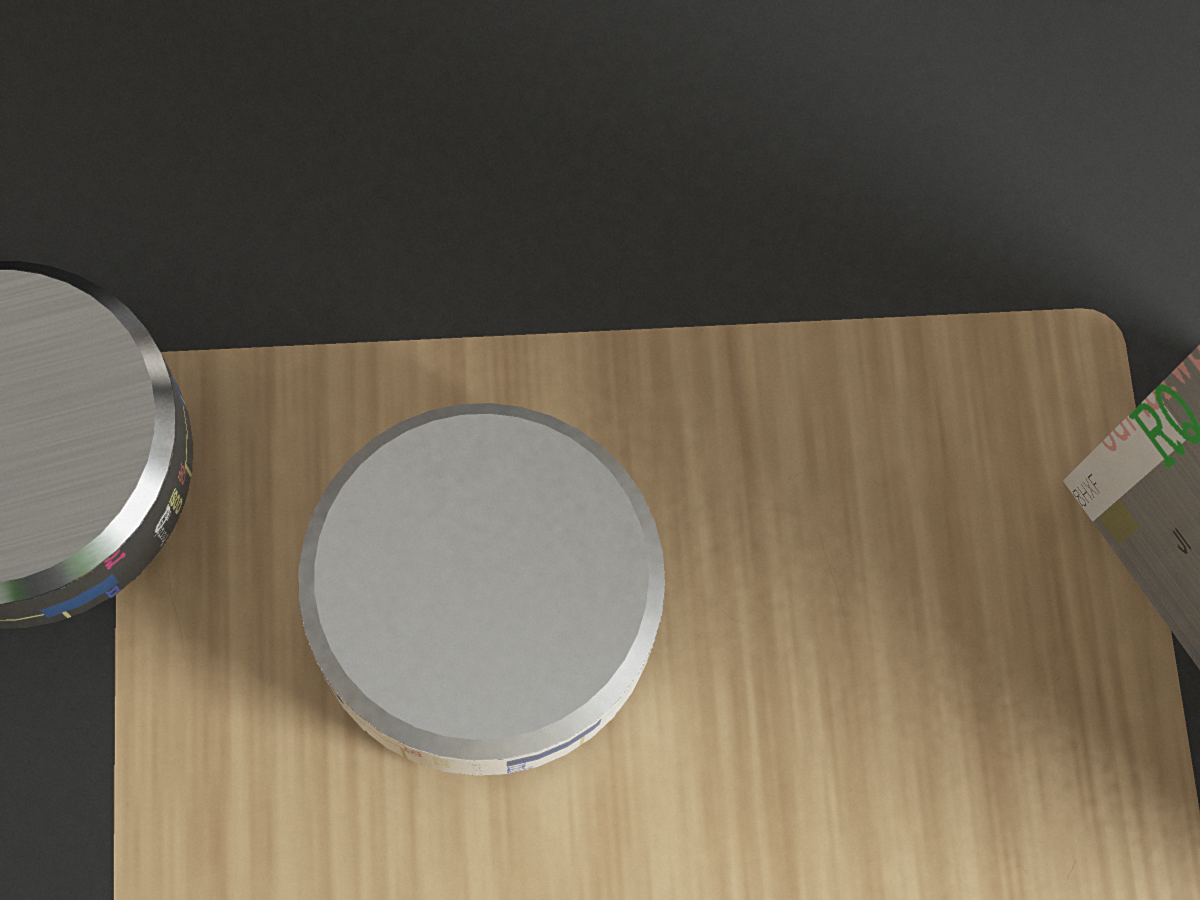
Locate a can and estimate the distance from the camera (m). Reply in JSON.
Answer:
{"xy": [482, 588], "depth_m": 0.433}

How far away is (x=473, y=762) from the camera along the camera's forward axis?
0.43 meters

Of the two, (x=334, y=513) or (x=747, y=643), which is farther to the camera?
(x=747, y=643)

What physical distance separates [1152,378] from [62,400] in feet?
0.90

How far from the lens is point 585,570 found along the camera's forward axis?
436 mm

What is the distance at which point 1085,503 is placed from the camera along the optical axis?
1.569 ft

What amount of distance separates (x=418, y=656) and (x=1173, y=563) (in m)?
0.18

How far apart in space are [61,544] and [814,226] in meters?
0.21

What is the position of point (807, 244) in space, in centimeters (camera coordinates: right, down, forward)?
(5.5, -5.4, 50.1)

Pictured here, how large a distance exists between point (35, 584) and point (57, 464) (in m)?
0.03

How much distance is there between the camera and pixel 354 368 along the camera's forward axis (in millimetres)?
484

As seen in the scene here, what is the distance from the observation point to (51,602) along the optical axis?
1.446 feet

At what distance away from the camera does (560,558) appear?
0.44 m

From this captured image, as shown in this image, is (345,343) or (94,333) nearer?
(94,333)

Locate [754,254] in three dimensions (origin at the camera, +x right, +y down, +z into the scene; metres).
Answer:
(0.041, -0.052, 0.499)

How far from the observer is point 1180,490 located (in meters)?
0.43

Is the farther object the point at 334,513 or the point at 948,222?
the point at 948,222

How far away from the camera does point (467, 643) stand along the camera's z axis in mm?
429
